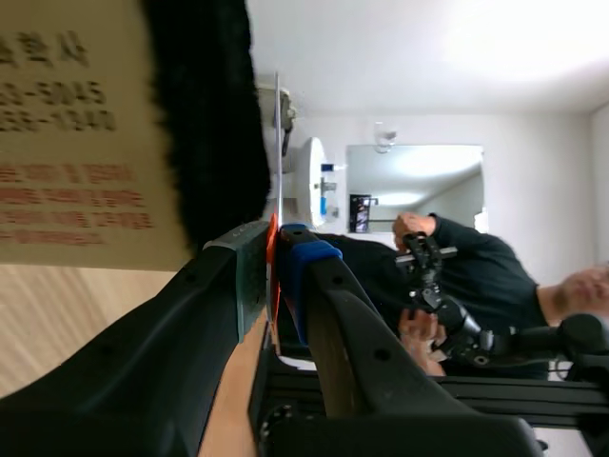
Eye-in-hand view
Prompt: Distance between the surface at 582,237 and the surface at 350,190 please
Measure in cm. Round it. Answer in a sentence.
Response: The distance of the surface at 582,237 from the surface at 350,190 is about 145 cm.

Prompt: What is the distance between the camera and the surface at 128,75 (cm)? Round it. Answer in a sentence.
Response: The camera's distance to the surface at 128,75 comes out to 10 cm.

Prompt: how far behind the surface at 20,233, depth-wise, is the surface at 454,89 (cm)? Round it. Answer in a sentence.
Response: Subtracting the depth of the surface at 20,233 from that of the surface at 454,89 gives 190 cm.

